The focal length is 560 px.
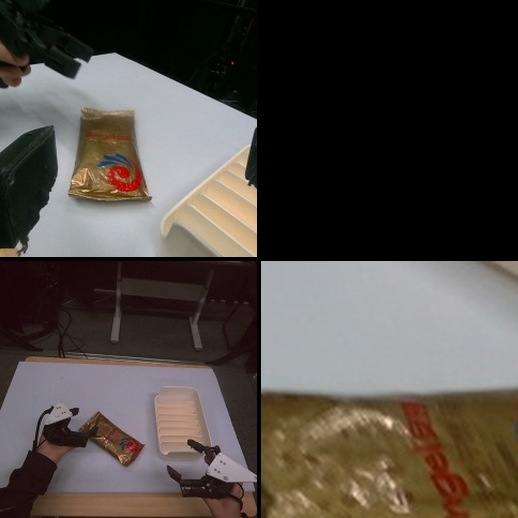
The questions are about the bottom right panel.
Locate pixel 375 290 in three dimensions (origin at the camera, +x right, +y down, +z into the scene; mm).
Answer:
(-8, -52, 293)

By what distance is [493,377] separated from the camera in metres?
0.267

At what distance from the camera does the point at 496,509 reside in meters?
0.189

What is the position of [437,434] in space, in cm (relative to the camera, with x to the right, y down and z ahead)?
(1.6, 1.6, 20.6)

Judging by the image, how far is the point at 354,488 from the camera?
0.601 feet

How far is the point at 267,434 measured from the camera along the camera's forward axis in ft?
0.627

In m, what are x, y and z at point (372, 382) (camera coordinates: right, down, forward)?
(-0.008, -0.003, 0.249)

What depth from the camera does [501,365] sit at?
274 mm

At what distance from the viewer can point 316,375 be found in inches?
9.62

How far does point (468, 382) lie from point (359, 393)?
0.051 meters

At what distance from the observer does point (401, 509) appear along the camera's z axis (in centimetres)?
18.2

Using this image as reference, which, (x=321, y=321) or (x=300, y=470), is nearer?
(x=300, y=470)

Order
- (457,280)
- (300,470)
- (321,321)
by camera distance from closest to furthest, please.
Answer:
(300,470)
(321,321)
(457,280)

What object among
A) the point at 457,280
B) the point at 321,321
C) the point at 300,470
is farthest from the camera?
the point at 457,280

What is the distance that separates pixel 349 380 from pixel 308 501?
0.262 feet

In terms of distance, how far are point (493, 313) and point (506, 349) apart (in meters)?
0.027

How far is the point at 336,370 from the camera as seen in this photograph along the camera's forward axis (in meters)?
0.249

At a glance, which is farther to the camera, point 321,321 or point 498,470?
point 321,321

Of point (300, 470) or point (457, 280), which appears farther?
point (457, 280)

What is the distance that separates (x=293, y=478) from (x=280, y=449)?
1.1 centimetres

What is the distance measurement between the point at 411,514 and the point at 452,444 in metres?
0.034

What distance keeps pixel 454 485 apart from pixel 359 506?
0.109ft

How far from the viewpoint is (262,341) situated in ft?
0.823
